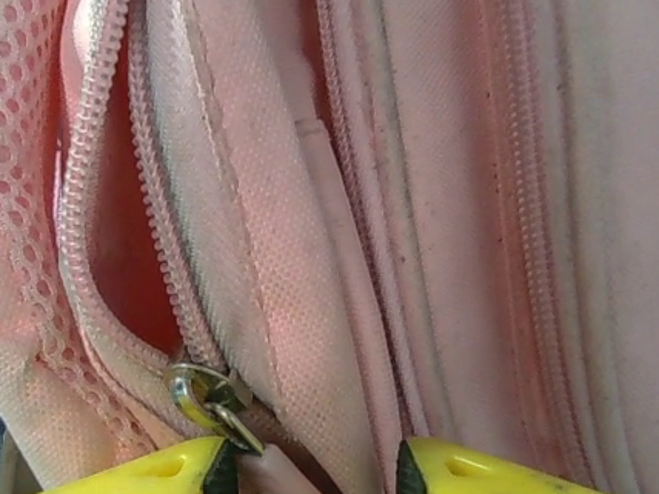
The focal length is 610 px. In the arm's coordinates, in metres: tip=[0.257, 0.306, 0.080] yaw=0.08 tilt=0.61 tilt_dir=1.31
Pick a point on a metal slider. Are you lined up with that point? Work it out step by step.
Metal slider: at (213, 396)
Where the gripper would land if it went straight down: (317, 469)
Gap right in the picture ≈ -0.016 m
Gap up in the picture ≈ 0.012 m
Picture right, in the arm's axes = (cos(yaw), sin(yaw)) = (cos(0.08), sin(0.08)) = (0.997, 0.080)
Picture up, in the arm's axes = (-sin(yaw), cos(yaw)) = (-0.080, 0.997)
Move = gap right × picture right + gap up × picture up = -0.016 × (0.997, 0.080) + 0.012 × (-0.080, 0.997) = (-0.017, 0.011) m
Target = tip + move = (0.257, 0.306) + (-0.017, 0.011) = (0.240, 0.317) m
Distance to move = √((-0.017)² + 0.011²) = 0.02025 m
Lined up (within 0.02 m)? 0.02025 ≥ 0.02, so no
